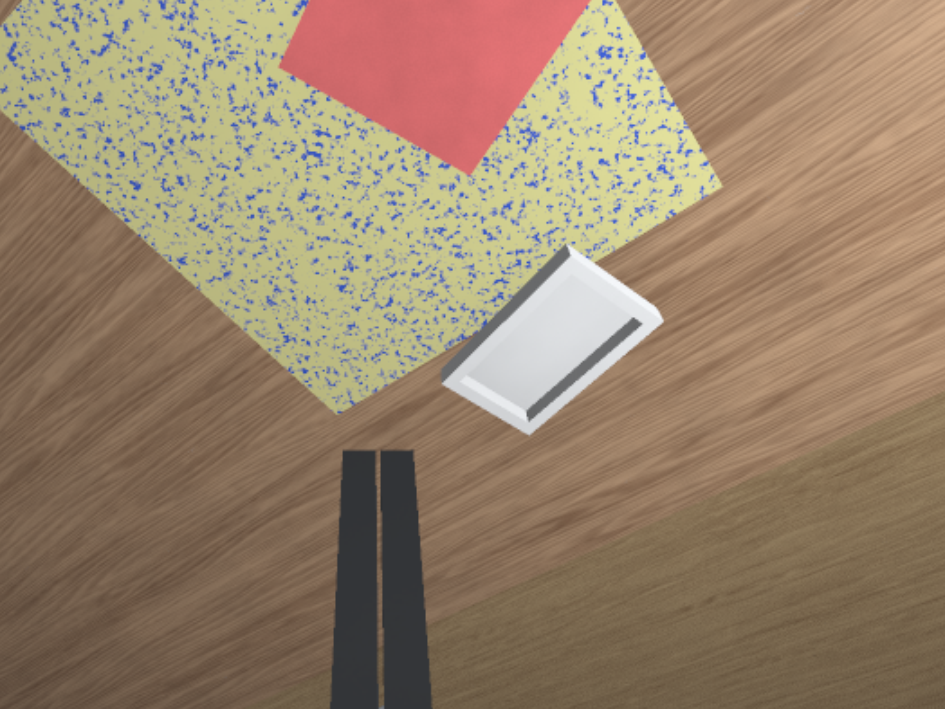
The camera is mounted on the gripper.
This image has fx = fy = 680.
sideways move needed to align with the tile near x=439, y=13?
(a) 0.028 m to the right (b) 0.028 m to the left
a

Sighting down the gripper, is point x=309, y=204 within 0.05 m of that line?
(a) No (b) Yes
a

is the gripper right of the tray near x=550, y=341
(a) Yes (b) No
b

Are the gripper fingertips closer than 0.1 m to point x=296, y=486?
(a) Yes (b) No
b

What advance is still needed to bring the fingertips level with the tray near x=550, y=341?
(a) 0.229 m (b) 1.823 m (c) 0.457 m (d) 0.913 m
a

